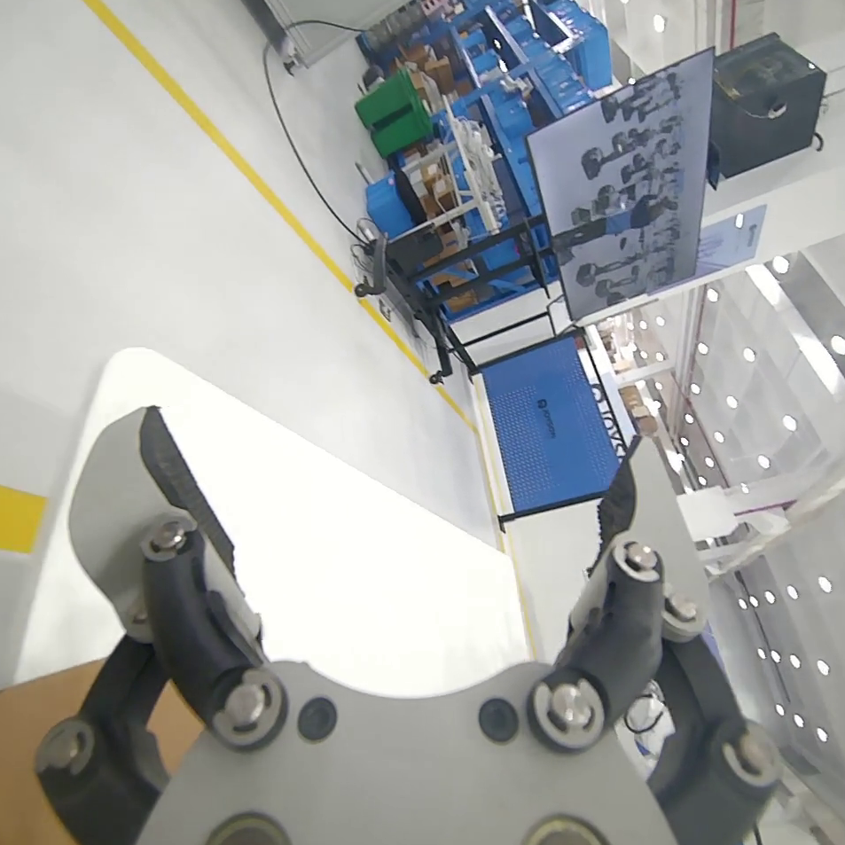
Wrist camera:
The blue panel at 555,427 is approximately 90 cm in width.
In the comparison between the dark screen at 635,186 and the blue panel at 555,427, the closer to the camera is the dark screen.
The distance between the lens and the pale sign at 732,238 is 300 cm.
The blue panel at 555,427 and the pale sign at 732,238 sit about 193 cm from each other.
